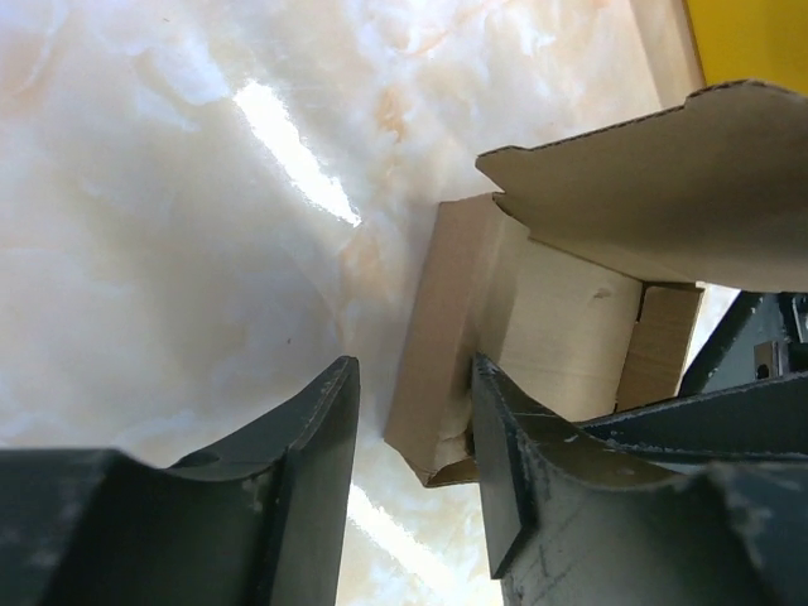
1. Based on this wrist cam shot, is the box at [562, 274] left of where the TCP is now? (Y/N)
N.
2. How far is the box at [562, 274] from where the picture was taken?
I'd estimate 19.6 centimeters.
